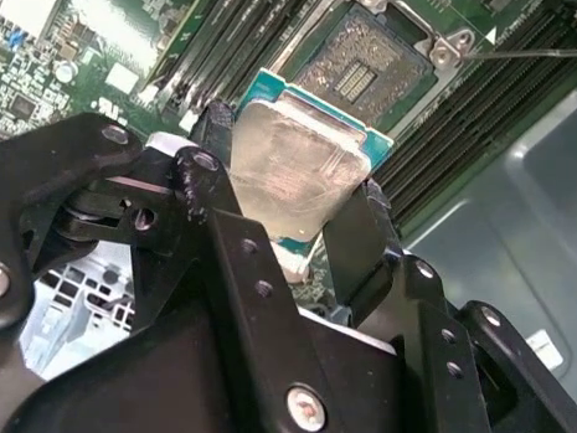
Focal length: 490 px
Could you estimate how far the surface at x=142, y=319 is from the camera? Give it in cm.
9.9 cm

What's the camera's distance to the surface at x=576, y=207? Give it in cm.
22.3 cm

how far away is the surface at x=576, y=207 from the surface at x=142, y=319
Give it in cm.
20.0 cm

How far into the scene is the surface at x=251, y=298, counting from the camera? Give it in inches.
3.0 in

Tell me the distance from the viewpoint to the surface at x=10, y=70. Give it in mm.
236 mm

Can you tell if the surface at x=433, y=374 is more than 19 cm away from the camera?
nope

